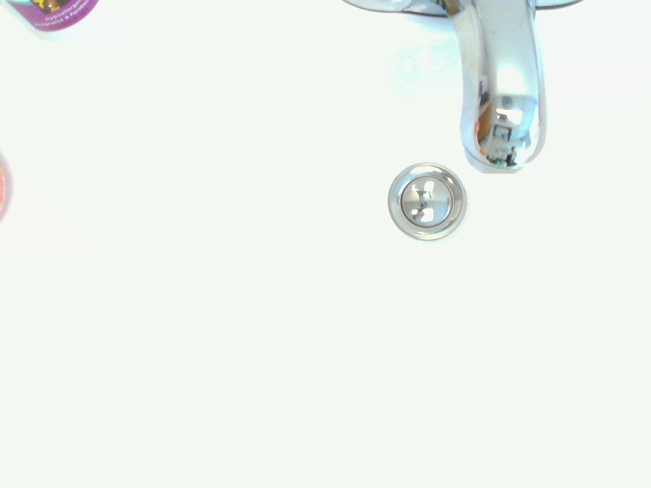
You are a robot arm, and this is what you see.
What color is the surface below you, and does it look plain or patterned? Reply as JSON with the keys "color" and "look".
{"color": "white", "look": "plain"}
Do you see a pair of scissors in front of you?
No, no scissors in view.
Looking at this photo, what's the depth of the round chrome drain at 427,201? Answer in m. Return JSON.
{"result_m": 0.446}
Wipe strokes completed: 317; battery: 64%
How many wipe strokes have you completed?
I have completed 317 wipe strokes.
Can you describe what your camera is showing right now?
A shiny chrome faucet and a round metal drain stand out against a bright white sink, with part of a purple-labeled item at the top left and a bit of something reddish at the left edge.
Distance of the spot at 457,182 relative to the spot at 476,439? Answer in m. Return JSON.
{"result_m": 0.182}
